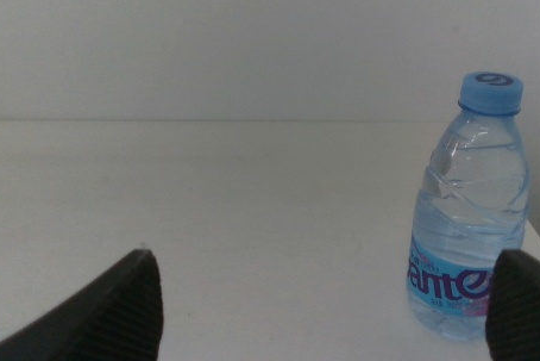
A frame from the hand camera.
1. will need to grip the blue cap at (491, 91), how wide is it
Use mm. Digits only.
28
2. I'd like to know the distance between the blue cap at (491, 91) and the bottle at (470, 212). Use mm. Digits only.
69
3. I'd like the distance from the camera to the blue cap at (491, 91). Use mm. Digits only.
274
